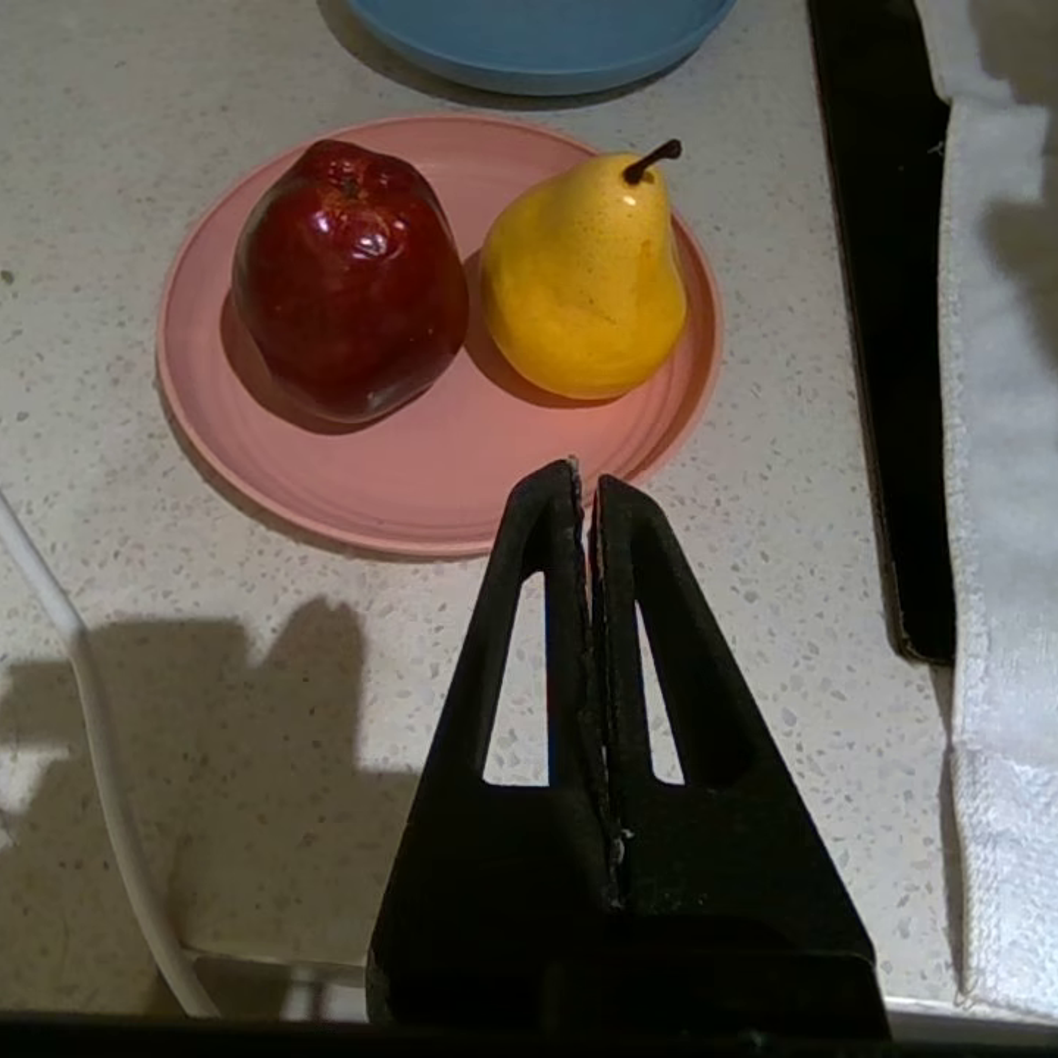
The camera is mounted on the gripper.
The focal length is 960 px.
If x increases rightward in the image, is the image x of the red apple minus the image x of the yellow pear positive or negative?
negative
In a horizontally flipped copy of this image, which side of the yellow pear would the red apple be on, right or left?
right
